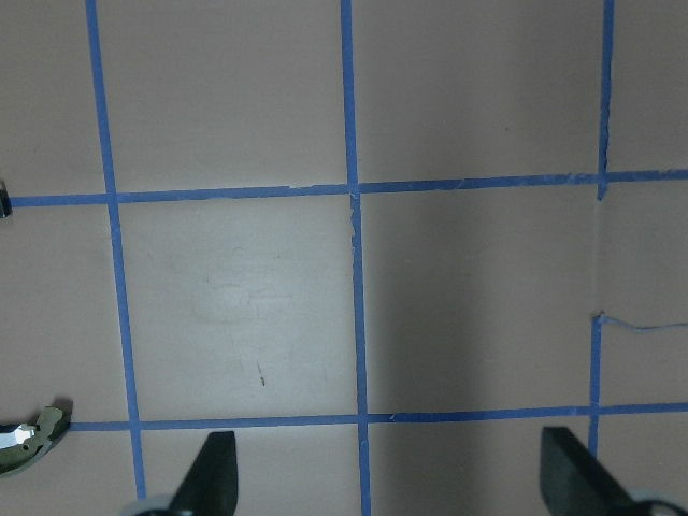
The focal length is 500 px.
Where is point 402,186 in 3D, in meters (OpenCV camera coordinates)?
(0.053, -0.069, 0.488)

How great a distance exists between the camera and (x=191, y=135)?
483 mm

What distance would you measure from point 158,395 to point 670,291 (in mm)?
537

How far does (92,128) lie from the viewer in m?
0.482

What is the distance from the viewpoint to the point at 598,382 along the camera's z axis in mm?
516

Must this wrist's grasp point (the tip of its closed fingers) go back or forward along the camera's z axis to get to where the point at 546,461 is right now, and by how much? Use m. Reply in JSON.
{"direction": "back", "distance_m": 0.019}

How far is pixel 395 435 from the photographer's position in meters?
0.526

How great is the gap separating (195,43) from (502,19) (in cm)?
29.0

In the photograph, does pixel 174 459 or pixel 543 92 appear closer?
pixel 543 92

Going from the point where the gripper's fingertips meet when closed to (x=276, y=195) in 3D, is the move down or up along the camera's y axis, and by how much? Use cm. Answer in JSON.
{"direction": "up", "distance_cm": 12.0}

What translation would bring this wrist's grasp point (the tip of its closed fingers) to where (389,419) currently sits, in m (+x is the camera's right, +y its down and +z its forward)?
(0.031, 0.113, 0.364)

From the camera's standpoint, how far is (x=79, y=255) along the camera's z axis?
501 mm

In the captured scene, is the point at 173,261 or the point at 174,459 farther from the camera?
the point at 174,459

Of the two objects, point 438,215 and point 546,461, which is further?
point 438,215

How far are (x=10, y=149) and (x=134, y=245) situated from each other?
0.496ft

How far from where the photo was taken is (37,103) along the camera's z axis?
479mm

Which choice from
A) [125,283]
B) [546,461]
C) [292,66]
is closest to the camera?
[546,461]

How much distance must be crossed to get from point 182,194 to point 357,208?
174mm

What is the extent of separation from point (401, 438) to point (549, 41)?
1.381 feet

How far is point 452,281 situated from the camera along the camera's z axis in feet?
1.645

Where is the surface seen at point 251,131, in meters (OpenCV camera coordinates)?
(-0.095, -0.122, 0.482)

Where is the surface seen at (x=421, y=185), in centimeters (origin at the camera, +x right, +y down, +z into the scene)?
(7.2, -7.0, 48.8)

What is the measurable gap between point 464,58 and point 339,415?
0.378 m

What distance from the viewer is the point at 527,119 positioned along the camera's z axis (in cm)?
47.7

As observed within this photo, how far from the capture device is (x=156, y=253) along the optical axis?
19.69 inches

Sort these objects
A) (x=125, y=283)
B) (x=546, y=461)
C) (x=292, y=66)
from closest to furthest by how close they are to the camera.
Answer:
(x=546, y=461)
(x=292, y=66)
(x=125, y=283)

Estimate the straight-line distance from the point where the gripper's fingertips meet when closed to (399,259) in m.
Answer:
0.345
